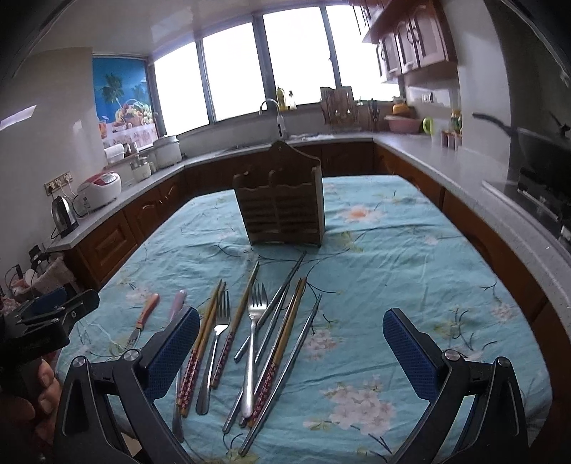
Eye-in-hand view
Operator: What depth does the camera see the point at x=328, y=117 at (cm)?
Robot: about 155.2cm
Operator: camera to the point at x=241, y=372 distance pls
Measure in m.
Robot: about 0.210m
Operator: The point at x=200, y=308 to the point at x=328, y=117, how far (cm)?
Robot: about 173.8cm
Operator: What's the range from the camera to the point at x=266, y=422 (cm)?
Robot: about 15.6cm
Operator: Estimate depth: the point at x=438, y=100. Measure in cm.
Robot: about 105.5cm
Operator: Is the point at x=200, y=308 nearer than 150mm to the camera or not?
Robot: no
